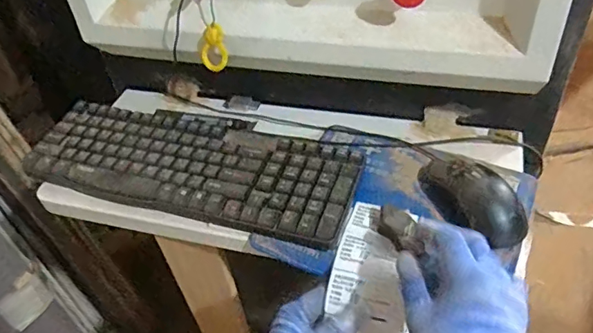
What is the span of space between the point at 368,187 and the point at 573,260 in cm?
144.7

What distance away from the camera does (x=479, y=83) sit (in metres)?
0.523

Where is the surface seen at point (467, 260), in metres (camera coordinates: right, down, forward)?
(0.126, 0.069, 0.365)

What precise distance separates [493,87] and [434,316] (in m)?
0.271

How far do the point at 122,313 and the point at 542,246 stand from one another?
1439mm

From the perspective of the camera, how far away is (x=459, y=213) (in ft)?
1.554

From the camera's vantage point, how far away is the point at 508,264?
453 mm

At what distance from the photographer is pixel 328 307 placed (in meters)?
0.458

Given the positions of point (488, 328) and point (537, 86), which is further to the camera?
point (537, 86)

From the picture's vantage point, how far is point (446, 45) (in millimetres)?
493

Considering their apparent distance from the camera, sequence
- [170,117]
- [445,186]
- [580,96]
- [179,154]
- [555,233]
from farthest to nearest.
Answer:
[580,96] → [555,233] → [170,117] → [179,154] → [445,186]

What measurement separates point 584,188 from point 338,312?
73.90 inches

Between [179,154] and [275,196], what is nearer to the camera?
[275,196]

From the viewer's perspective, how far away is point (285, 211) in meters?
0.481

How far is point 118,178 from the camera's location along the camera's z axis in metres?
0.541

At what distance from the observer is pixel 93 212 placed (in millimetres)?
573

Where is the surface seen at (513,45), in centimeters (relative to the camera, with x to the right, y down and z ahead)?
(20.9, -11.6, 47.8)

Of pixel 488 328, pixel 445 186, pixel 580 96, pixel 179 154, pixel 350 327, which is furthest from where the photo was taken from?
pixel 580 96

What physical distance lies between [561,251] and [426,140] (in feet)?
4.528

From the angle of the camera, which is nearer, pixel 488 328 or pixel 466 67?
pixel 488 328

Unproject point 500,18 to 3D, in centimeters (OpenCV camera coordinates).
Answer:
(19.6, -14.2, 47.8)

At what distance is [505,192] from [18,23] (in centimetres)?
141.3

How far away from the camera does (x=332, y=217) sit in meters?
0.474
